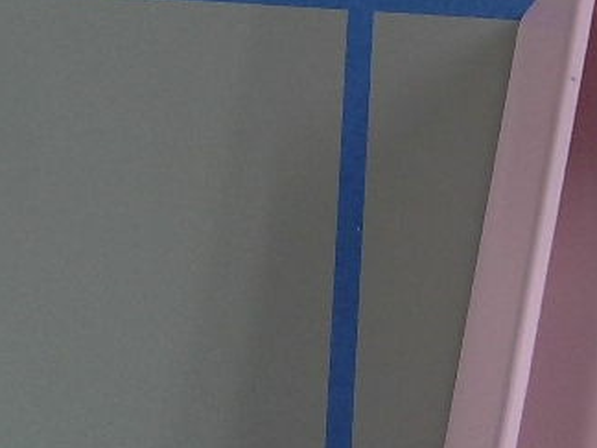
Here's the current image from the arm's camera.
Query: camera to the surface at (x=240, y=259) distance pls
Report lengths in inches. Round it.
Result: 13 inches
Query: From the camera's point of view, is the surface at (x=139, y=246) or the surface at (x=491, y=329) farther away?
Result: The surface at (x=139, y=246)
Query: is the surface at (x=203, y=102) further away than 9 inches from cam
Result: Yep
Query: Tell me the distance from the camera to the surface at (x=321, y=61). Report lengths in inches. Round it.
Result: 13 inches
